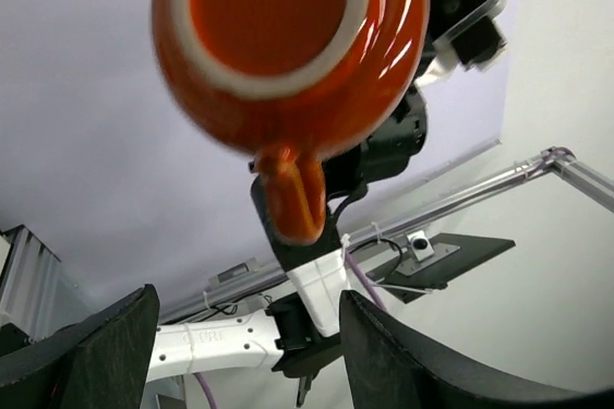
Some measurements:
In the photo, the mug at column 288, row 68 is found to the right of the gripper.
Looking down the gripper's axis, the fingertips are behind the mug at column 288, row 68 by two centimetres.
